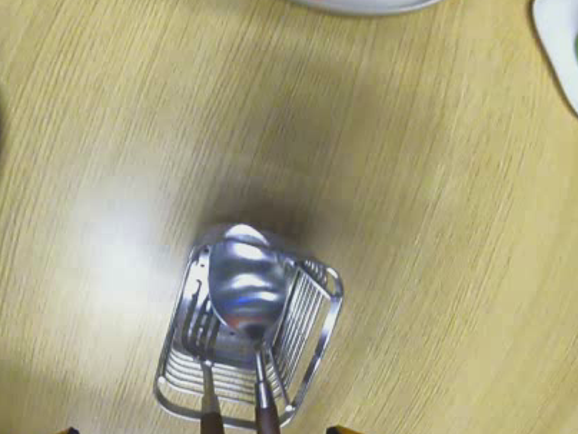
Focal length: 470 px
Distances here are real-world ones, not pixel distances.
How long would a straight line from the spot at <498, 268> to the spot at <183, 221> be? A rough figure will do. approx 23 cm
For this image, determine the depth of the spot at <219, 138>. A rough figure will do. Depth: 30 cm.
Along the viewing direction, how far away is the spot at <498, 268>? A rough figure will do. Looks like 33 cm.
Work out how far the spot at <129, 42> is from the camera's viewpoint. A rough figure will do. Around 28 cm.
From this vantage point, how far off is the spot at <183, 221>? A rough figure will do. Estimated at 29 cm.
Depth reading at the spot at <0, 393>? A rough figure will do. Its depth is about 28 cm.
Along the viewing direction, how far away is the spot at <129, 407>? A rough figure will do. The camera is 30 cm from the spot at <129, 407>.
